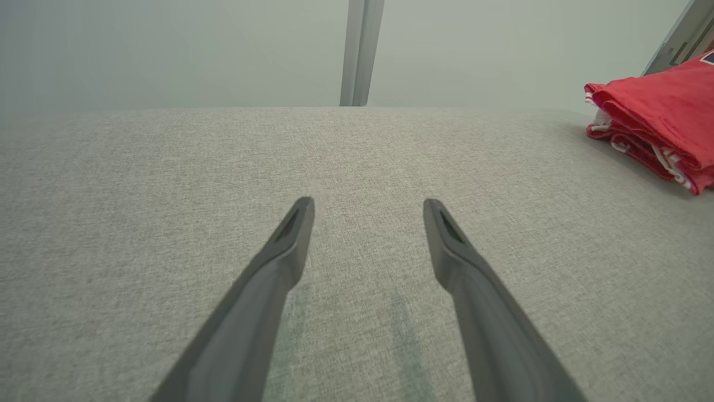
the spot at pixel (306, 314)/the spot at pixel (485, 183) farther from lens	the spot at pixel (485, 183)
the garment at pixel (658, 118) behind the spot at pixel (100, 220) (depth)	14.3 centimetres
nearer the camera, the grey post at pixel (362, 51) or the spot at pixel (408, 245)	the spot at pixel (408, 245)
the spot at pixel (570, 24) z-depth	69.7 centimetres
